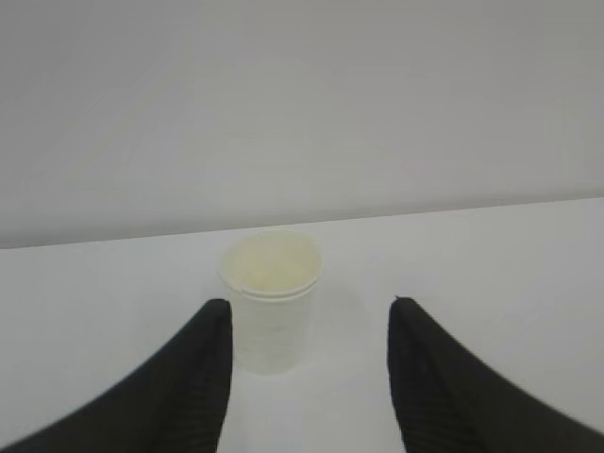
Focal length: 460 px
Q: The spot at (118, 433) closer than the paper cup @ (271, 297)?
A: yes
Q: The spot at (461, 62) closer than the spot at (427, 331)?
A: no
Q: The spot at (244, 408) closer than the spot at (139, 224)?
A: yes
Q: The spot at (236, 277) closer than the spot at (204, 296)?
A: yes
Q: Tell me the distance between the spot at (236, 277) and the paper cup @ (271, 297).
A: ~4.0 cm
